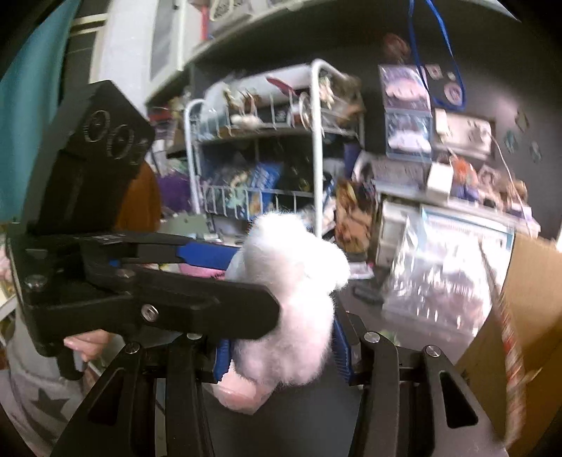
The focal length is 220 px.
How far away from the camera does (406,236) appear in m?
0.283

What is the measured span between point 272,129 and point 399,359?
1.178 feet

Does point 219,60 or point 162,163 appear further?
point 162,163

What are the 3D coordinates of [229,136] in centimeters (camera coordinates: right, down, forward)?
(-10.3, -20.9, 39.6)

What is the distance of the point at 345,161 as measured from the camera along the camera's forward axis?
39.0 cm

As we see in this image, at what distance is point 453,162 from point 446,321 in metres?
0.270

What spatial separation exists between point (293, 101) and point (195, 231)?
14.31 inches

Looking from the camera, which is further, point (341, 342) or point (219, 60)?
point (219, 60)

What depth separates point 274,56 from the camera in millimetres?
430

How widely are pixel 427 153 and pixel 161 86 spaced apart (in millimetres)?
800

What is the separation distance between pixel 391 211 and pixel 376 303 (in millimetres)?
159

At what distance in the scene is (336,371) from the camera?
210 mm

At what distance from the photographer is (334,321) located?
95 millimetres

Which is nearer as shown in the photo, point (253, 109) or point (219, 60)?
point (253, 109)

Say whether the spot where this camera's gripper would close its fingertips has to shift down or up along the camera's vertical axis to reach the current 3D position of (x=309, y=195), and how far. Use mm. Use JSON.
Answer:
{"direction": "up", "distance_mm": 106}

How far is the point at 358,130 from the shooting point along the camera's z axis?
443 mm

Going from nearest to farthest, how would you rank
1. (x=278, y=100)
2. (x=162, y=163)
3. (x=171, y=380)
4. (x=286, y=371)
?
(x=171, y=380), (x=286, y=371), (x=278, y=100), (x=162, y=163)

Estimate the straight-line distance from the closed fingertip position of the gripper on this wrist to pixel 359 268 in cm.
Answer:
29.1

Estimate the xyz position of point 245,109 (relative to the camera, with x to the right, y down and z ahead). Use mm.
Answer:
(-62, -231, 335)

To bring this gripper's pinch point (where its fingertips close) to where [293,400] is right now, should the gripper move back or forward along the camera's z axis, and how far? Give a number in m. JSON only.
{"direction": "forward", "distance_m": 0.053}

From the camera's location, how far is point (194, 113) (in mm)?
450

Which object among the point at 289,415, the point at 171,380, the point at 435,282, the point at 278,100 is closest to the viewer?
the point at 171,380

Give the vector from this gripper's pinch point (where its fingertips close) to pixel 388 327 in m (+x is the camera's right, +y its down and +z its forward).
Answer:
(0.146, 0.082, 0.121)

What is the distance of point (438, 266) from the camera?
0.810 ft

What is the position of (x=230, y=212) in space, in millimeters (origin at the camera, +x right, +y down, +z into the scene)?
(-109, -60, 470)

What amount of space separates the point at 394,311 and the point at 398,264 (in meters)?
0.068

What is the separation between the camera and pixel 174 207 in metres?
0.586
